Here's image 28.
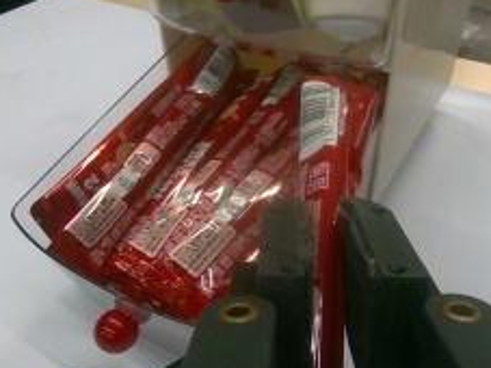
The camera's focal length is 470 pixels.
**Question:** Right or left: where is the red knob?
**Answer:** left

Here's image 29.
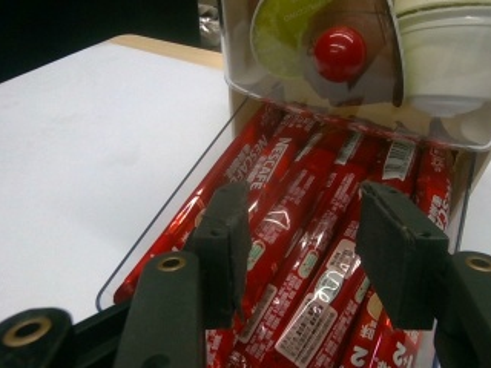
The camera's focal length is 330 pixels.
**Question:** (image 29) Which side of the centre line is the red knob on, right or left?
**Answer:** right

